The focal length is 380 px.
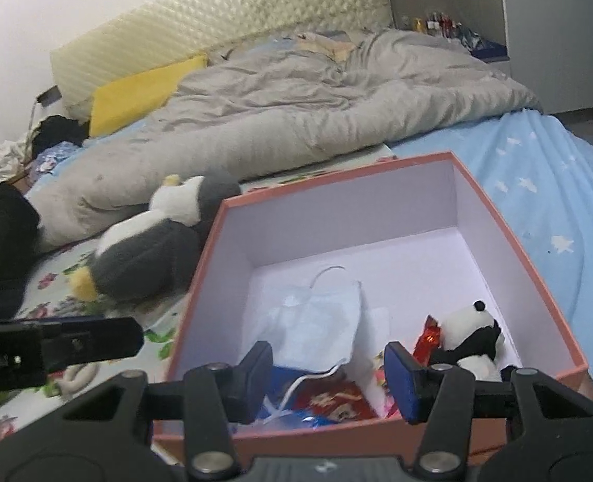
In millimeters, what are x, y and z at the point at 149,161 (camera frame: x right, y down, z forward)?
(-322, -174, 792)

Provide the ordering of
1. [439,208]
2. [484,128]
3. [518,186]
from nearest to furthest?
[439,208] < [518,186] < [484,128]

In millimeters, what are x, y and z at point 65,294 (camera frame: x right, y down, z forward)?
(-456, 98, 658)

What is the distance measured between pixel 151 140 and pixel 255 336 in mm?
791

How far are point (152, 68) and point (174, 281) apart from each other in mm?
1650

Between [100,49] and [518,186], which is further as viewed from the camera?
[100,49]

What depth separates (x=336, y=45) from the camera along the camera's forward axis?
1207 millimetres

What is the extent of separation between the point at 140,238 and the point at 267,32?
1616 millimetres

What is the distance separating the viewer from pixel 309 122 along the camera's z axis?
75.4cm

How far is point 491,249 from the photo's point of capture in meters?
0.374

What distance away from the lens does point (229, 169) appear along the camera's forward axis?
0.754 metres

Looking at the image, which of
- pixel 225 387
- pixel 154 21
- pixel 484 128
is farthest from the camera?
pixel 154 21

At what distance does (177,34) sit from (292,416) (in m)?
1.950

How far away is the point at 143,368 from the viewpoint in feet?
1.535

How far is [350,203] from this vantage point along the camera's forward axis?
1.662 feet

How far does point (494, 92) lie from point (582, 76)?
4.977ft

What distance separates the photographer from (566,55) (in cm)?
151.4

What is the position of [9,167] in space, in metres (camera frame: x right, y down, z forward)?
(-1.515, -0.397, 1.602)

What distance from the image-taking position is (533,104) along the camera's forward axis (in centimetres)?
78.9

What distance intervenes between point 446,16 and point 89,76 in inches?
76.39

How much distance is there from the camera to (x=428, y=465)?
53mm

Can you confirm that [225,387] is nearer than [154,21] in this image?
Yes

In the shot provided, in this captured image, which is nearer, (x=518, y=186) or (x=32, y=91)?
(x=518, y=186)
